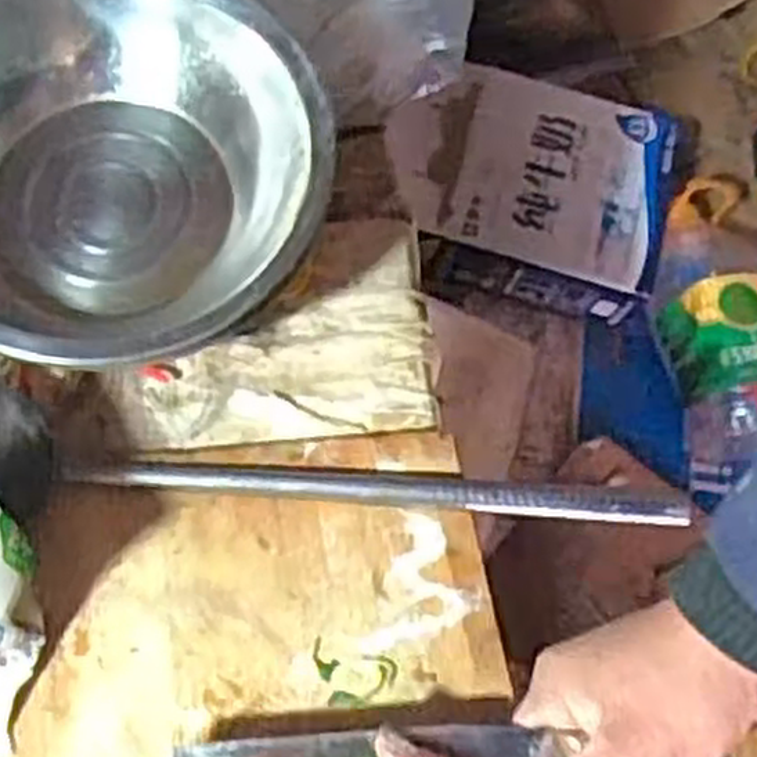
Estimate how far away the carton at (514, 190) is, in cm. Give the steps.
Opposite edges: (386, 150), (665, 225)
Actual size: about 37.9 cm
Size in pixels = sqrt((665 - 386)^2 + (225 - 150)^2) = 289 px
Focal length: about 1080 px
Depth = focal length * actual size / size in pixels = 1080 * 37.9 / 289 = 141.6 cm
